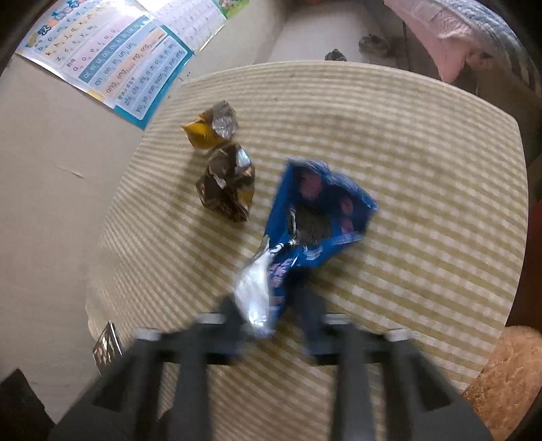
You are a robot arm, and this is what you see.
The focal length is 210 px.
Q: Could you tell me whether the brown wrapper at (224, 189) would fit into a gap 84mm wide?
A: Yes
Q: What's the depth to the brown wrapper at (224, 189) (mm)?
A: It's roughly 146mm from the lens.
